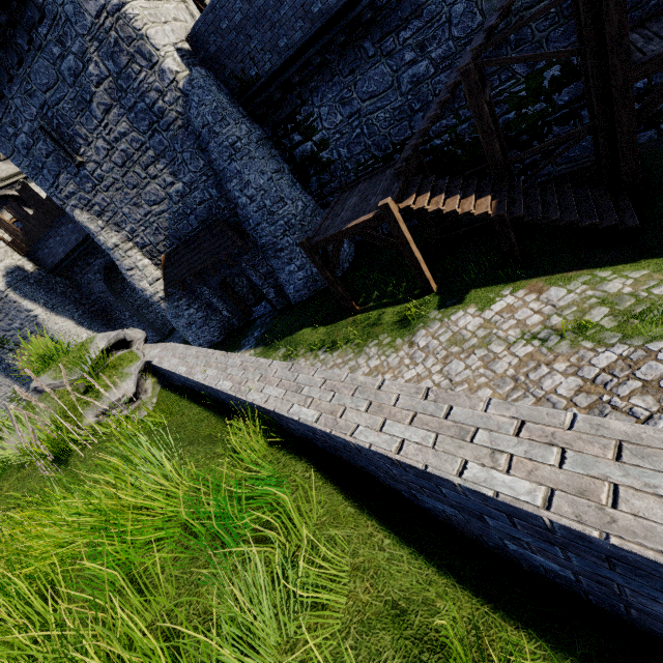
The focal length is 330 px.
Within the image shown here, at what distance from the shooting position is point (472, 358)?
7688 mm

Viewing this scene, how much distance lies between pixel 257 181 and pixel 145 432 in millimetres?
11119

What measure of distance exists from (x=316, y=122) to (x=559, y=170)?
894 cm

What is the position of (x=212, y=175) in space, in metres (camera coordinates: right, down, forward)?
(-4.82, -6.33, 13.47)

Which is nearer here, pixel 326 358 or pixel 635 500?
pixel 635 500

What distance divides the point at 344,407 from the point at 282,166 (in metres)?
13.4

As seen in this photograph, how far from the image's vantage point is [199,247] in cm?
1545

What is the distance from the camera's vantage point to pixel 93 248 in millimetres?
21516

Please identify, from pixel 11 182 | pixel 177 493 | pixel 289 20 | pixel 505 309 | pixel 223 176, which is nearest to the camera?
pixel 177 493

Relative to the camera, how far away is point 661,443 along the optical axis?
4.23 feet

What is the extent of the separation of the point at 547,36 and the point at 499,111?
194 cm

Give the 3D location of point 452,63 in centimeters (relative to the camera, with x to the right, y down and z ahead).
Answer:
(375, -832, 1030)

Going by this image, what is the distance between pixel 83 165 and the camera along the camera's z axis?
1426 centimetres

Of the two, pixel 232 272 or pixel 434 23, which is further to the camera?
pixel 232 272

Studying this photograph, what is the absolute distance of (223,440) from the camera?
12.1 feet

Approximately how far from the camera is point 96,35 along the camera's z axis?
431 inches

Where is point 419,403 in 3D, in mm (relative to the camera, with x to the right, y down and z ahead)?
(545, 448, 2064)

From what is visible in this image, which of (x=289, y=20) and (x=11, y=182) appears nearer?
(x=289, y=20)

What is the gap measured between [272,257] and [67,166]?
379 inches

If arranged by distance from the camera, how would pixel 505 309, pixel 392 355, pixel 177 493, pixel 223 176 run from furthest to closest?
pixel 223 176 > pixel 392 355 > pixel 505 309 > pixel 177 493

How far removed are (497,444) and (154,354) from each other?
6193 mm

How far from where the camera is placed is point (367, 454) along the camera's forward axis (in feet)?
7.20

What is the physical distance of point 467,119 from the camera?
11211 millimetres
